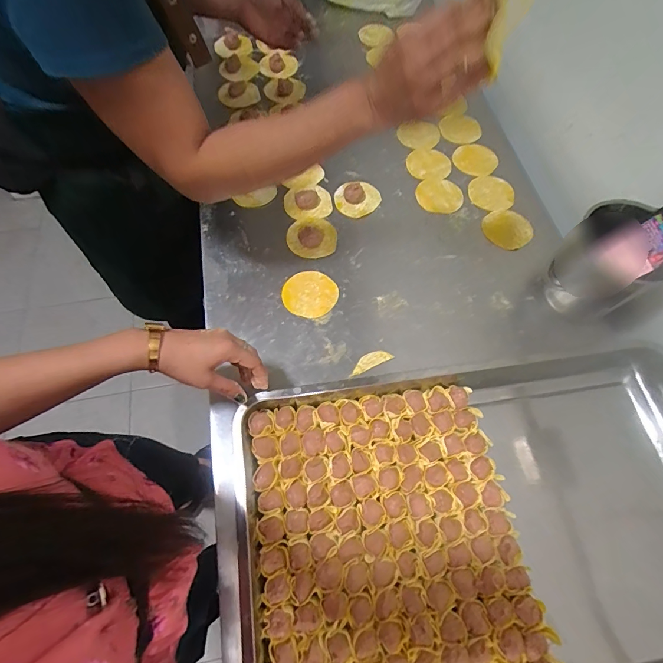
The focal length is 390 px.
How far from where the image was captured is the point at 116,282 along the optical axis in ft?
2.64

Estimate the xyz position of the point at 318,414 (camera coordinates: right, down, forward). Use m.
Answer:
(-0.017, 0.105, 0.497)

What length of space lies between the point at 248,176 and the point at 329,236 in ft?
0.72

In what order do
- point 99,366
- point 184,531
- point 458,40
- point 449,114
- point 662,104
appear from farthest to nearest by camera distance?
point 449,114, point 662,104, point 99,366, point 458,40, point 184,531

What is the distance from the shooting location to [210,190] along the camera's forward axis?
464mm

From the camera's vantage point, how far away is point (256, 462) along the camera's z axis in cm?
47.3

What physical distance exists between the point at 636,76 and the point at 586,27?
0.357 ft

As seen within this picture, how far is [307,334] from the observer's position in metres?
0.57

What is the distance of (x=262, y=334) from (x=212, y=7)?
49.3 cm

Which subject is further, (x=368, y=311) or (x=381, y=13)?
(x=381, y=13)

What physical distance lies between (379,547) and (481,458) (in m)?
0.16

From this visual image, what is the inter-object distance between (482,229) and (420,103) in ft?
1.13

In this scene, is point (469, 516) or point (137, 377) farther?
point (137, 377)

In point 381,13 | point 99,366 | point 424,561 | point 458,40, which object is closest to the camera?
point 458,40

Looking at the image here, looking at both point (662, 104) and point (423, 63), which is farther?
point (662, 104)

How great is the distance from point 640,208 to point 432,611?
55.8 centimetres

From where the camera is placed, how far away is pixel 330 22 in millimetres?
896

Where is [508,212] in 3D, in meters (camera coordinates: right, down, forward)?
(0.308, -0.207, 0.678)

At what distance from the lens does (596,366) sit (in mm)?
539

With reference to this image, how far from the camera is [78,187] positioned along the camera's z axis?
57.9 centimetres

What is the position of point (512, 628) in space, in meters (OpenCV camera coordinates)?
(0.187, 0.307, 0.403)

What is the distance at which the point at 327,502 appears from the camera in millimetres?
454

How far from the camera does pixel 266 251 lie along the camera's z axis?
63.8cm
